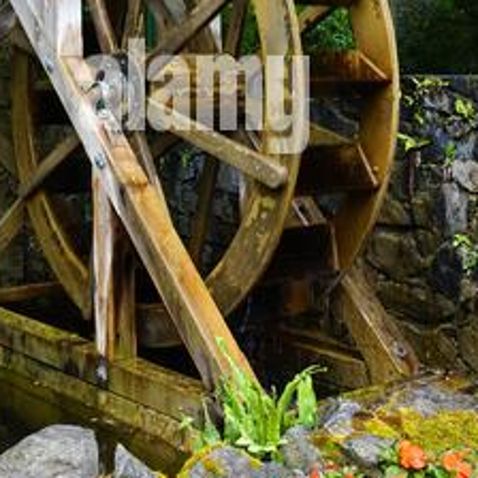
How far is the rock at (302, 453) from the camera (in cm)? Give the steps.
Opposite edges: (290, 429), (310, 474)
Real size ≈ 14.5 cm
Apparent size = √((310 − 290)² + (474 − 429)²) = 49 px
Focal length ≈ 1030 px
Distance = focal length × real size / apparent size = 1030 × 14.5 / 49 = 304.8 cm
